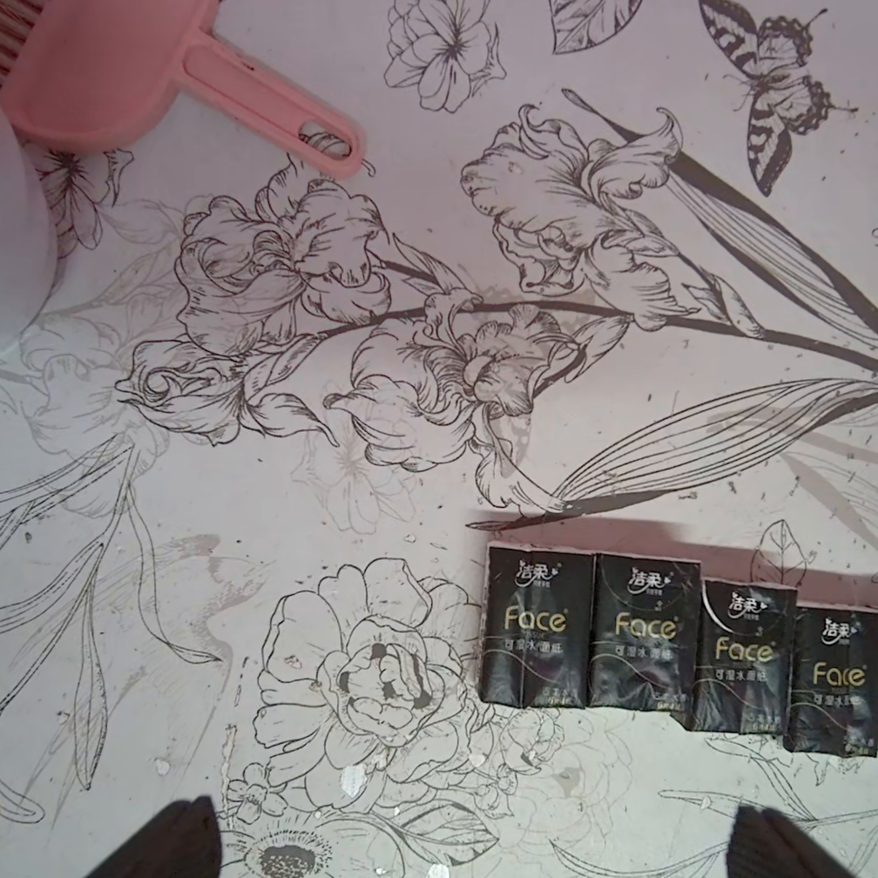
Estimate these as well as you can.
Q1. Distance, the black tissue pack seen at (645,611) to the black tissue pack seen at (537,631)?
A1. 4.7cm

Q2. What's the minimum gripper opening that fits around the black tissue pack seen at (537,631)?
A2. 4.5cm

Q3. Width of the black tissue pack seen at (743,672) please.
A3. 4.2cm

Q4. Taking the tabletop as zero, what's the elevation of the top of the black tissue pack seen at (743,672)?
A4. 2.3cm

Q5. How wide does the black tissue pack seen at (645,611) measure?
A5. 4.6cm

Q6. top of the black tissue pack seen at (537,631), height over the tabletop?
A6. 2.5cm

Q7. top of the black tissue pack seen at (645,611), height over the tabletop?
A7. 2.4cm

